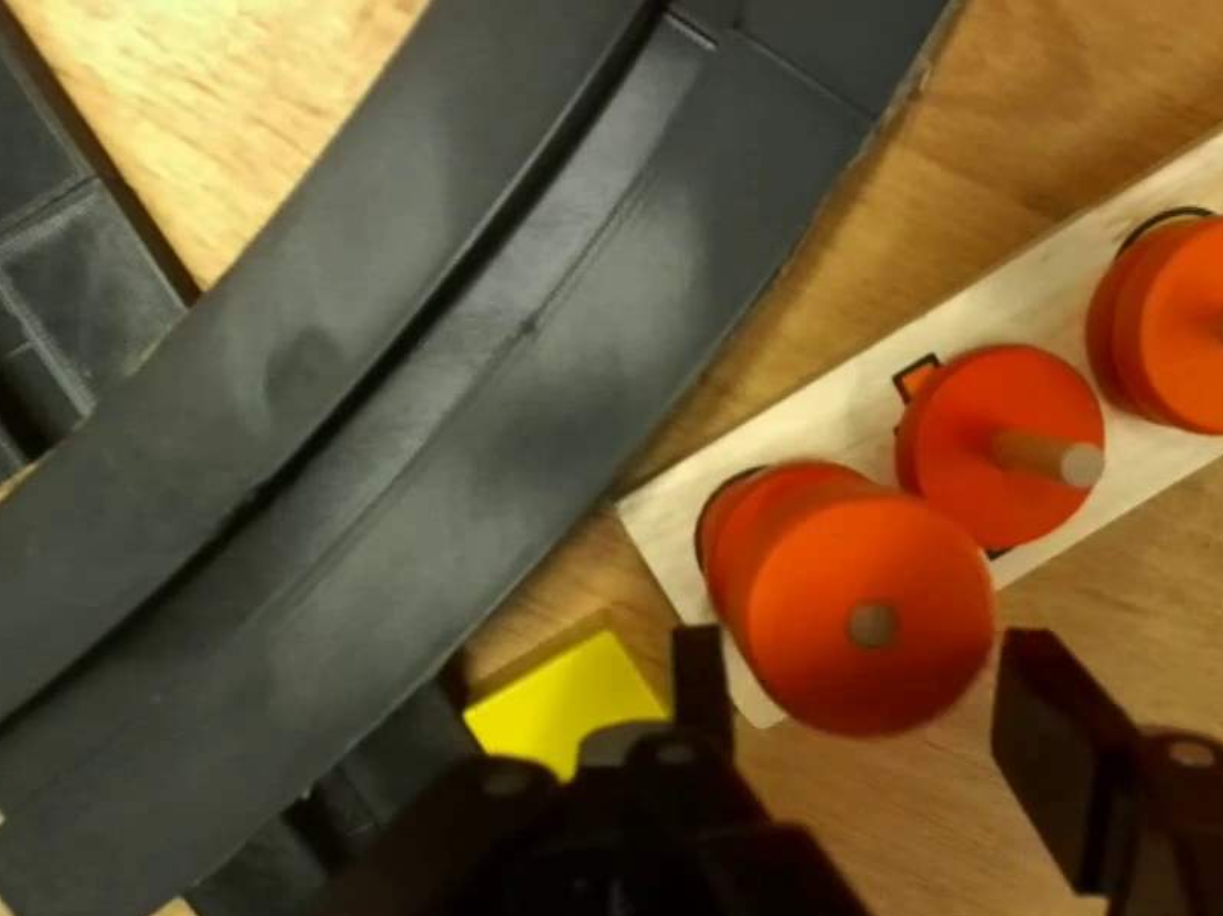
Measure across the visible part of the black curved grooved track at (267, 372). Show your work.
Physical size ≈ 2.5 cm
Edges: (197, 306), (322, 425)
Size in pixels = √((322 − 197)² + (425 − 306)²) = 173 px
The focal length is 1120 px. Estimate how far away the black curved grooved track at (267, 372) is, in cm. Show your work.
Distance from the camera = focal length × physical size / size in pixels = 1120 × 2.5 / 173 = 16.2 cm
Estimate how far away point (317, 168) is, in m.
0.164
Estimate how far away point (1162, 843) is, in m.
0.103
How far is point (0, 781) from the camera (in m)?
0.185
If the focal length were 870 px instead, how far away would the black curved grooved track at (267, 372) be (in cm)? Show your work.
Distance from the camera = focal length × physical size / size in pixels = 870 × 2.5 / 173 = 12.6 cm
